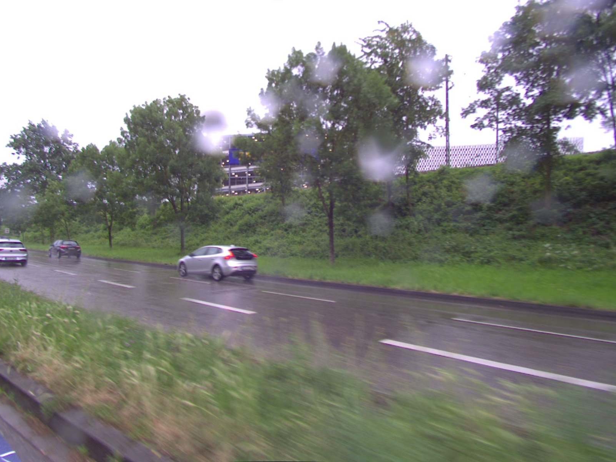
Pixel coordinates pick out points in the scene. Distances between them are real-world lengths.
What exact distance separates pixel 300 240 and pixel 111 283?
15.1m

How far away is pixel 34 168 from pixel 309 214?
5517 cm

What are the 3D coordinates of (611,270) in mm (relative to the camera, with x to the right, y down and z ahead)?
(10442, 1320, 14058)

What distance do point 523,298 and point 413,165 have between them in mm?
16068

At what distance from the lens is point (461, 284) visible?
12.2 m

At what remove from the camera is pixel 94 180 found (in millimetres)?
35808

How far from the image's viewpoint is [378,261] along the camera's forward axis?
20.4 metres

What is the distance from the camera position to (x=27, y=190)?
61.1 m

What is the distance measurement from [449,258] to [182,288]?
11773 mm

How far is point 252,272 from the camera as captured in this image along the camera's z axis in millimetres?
14105

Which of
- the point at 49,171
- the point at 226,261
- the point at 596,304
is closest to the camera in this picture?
the point at 596,304

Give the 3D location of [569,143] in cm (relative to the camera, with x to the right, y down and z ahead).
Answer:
(1278, -416, 1980)

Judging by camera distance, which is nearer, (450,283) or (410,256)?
(450,283)

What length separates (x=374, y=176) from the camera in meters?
16.7

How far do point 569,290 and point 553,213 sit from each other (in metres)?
9.75

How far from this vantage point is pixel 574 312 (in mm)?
9447

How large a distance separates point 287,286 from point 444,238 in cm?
961

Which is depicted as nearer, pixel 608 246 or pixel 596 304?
pixel 596 304

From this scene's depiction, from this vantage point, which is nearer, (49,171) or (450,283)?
(450,283)

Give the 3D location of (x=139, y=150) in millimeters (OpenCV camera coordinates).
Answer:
(-11602, -5372, 25655)

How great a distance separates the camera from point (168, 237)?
136 feet

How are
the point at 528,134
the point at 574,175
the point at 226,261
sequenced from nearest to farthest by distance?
the point at 226,261 < the point at 528,134 < the point at 574,175

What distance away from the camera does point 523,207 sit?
66.3 ft
